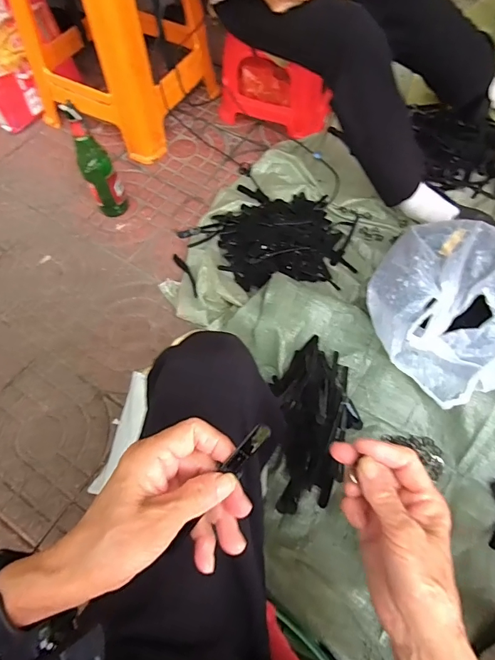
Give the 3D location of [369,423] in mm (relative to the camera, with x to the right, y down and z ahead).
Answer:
(223, 165, 779)

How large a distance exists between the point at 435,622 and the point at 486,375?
1.637ft

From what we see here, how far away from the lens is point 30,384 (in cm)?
82.2

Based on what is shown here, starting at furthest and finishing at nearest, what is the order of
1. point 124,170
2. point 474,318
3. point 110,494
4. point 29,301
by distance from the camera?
point 124,170, point 29,301, point 474,318, point 110,494

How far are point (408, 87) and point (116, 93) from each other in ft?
2.611

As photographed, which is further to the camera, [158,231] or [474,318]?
[158,231]

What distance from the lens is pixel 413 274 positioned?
0.722 m

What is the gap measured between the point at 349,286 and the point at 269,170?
376mm

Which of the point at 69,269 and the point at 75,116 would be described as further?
the point at 69,269

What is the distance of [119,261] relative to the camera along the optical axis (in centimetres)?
94.1

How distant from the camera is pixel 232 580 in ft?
1.396

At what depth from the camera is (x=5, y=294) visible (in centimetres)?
90.1

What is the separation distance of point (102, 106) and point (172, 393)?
88.4cm

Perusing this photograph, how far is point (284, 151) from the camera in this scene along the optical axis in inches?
40.39

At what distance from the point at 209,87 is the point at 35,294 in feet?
2.348

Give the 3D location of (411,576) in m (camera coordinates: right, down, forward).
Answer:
(0.104, 0.153, 0.279)

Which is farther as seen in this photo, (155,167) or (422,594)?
(155,167)

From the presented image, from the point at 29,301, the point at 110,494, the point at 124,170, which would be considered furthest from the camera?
the point at 124,170

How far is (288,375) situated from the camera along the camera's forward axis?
0.803m

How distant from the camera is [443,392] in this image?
0.718 metres

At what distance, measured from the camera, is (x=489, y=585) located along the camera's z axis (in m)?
0.663

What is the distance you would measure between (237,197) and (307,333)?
1.271ft

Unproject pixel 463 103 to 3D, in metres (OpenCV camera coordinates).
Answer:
(0.456, -0.479, 0.831)
